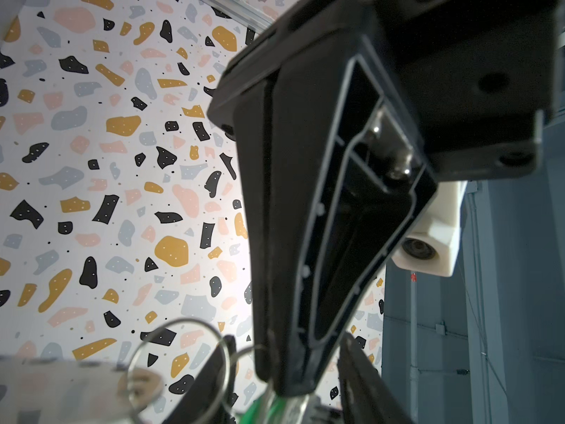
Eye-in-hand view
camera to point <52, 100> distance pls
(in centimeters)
~43.4 centimetres
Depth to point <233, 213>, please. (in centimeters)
~55.2 centimetres
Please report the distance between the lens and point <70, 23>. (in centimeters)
~46.2 centimetres
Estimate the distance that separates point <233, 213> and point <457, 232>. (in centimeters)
~47.7 centimetres
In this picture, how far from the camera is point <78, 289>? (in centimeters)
~41.4 centimetres
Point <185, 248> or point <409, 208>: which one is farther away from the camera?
point <185, 248>
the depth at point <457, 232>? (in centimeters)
~12.1 centimetres
